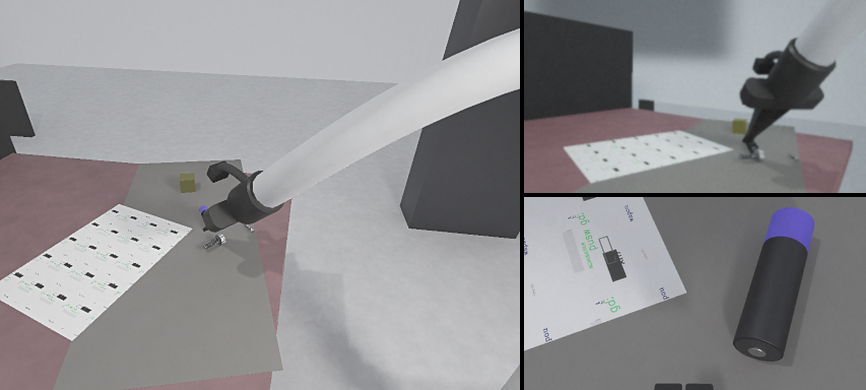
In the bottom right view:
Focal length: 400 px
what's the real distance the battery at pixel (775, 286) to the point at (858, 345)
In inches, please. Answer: About 2 inches
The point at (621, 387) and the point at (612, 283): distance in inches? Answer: About 2 inches
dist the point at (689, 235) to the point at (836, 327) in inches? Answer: About 3 inches
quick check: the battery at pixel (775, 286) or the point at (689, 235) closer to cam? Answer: The battery at pixel (775, 286)
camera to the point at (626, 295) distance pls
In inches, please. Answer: About 7 inches
